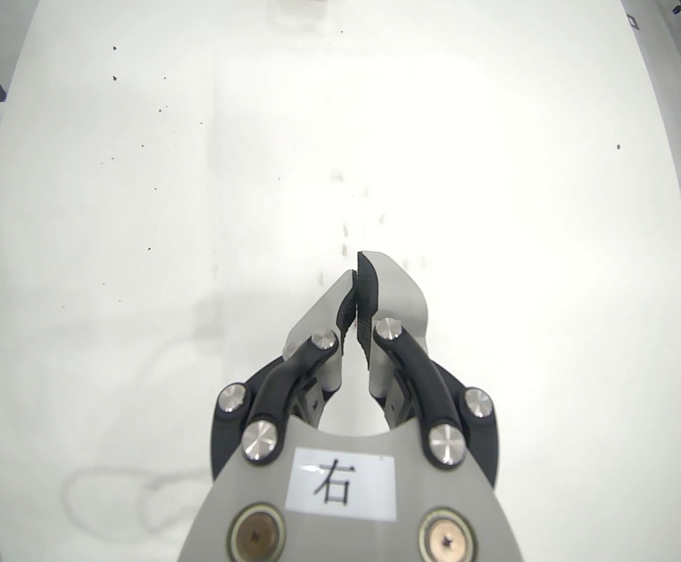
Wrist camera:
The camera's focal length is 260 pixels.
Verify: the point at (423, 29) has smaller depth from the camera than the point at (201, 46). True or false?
False.
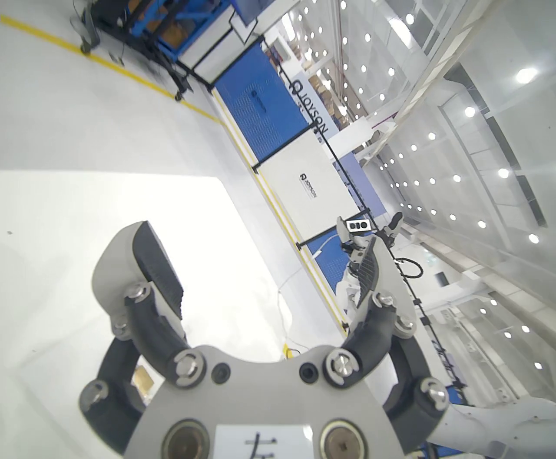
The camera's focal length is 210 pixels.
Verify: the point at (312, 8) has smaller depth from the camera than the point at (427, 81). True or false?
False.
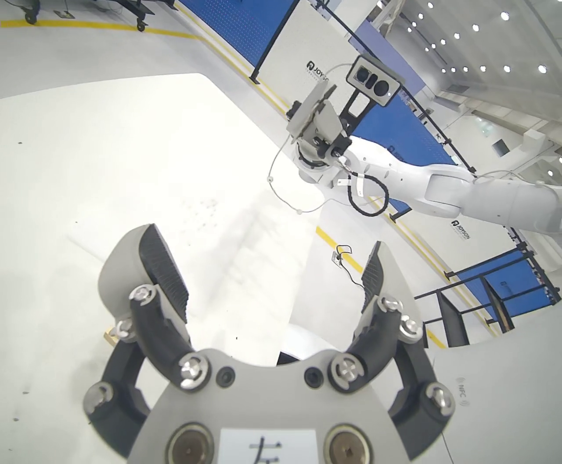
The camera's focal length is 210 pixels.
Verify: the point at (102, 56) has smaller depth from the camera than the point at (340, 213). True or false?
True.
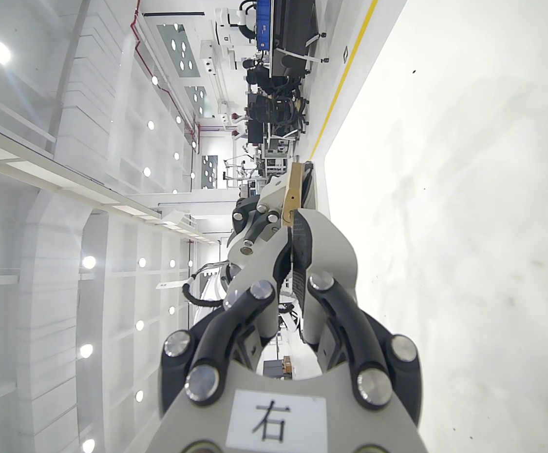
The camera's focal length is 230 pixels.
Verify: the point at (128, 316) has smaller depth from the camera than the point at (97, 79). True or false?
False.
